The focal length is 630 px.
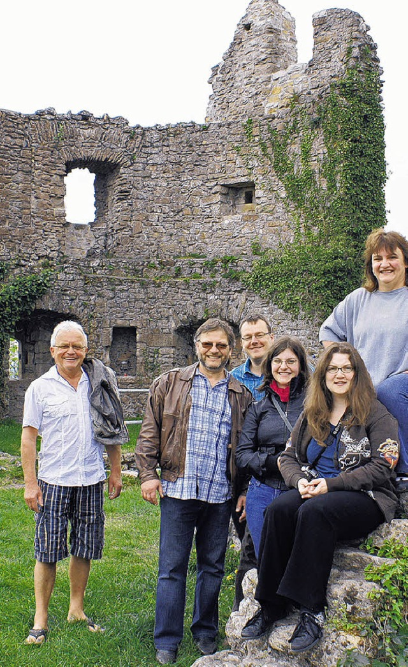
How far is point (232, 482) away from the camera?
3984mm

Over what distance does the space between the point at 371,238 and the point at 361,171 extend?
9.76m

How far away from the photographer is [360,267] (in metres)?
12.9

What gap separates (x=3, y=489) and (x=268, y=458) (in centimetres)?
507

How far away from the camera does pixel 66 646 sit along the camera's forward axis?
391cm

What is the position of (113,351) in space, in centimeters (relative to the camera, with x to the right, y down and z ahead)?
(-199, 39, 1388)

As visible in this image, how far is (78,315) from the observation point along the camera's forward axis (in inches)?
522

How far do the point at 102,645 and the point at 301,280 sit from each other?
959 centimetres

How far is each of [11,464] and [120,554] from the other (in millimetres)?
3949

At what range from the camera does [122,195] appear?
49.4ft

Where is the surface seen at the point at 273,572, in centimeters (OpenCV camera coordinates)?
(36, 125, 330)

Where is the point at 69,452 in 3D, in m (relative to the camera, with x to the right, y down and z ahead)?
(-0.86, 0.76, 4.05)

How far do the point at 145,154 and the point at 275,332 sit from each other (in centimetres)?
554

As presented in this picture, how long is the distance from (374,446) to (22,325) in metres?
11.4

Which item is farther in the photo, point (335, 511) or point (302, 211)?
point (302, 211)

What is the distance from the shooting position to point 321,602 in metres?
3.15

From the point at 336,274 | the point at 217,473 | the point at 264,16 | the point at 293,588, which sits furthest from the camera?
the point at 264,16

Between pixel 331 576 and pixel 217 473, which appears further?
pixel 217 473

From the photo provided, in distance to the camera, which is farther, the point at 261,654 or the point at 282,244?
the point at 282,244

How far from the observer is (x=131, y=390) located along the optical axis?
13.1m

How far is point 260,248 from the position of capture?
14188 millimetres

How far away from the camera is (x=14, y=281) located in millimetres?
12742

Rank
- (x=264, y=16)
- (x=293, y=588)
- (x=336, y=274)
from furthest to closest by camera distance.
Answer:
(x=264, y=16)
(x=336, y=274)
(x=293, y=588)
